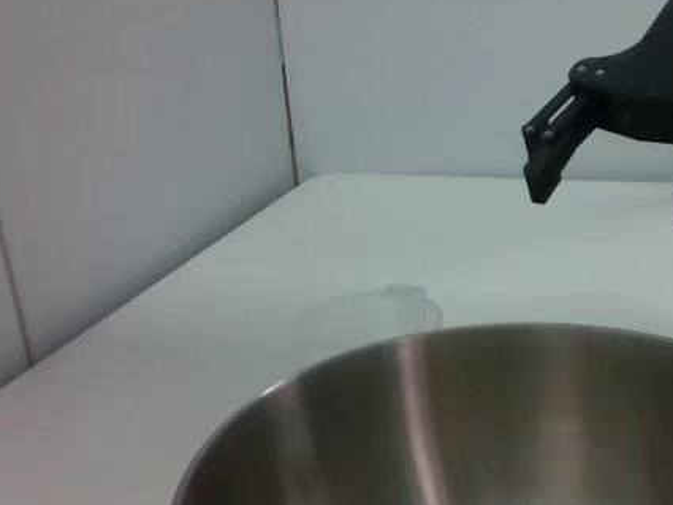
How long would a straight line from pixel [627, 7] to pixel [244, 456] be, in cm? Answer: 59.5 centimeters
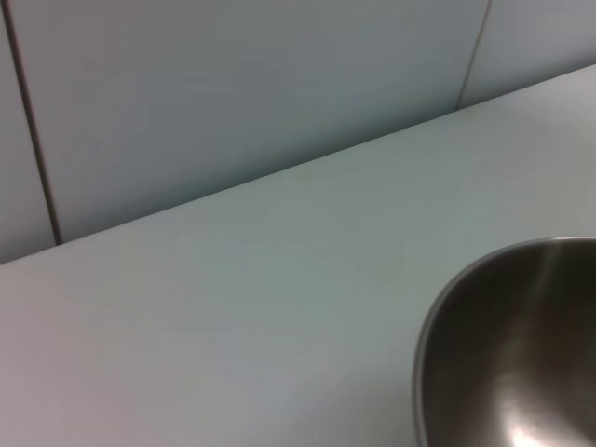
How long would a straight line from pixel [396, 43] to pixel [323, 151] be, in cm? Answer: 10.6 centimeters
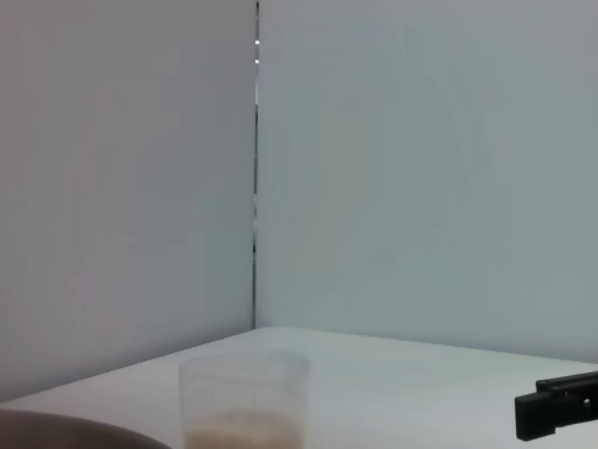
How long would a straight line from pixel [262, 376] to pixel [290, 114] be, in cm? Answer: 55.3 centimeters
